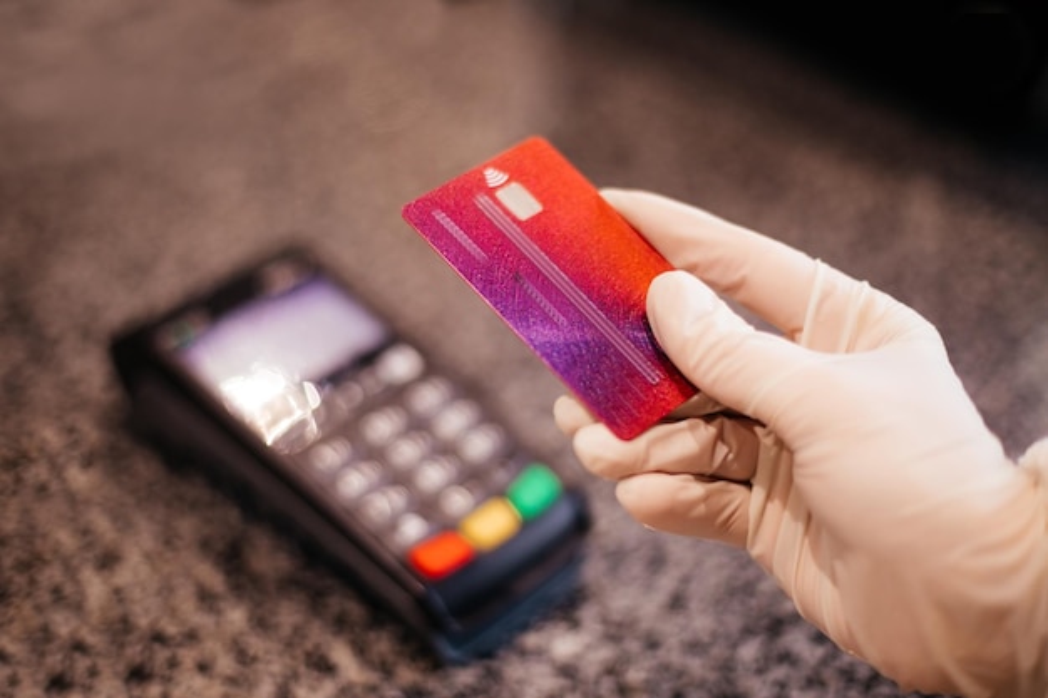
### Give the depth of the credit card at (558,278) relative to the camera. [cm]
43.9

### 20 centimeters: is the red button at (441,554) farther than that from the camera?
Yes

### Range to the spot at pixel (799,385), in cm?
42.6

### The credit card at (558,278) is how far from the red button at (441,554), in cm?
9.0

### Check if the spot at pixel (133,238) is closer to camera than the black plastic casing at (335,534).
No

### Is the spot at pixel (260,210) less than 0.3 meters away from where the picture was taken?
No

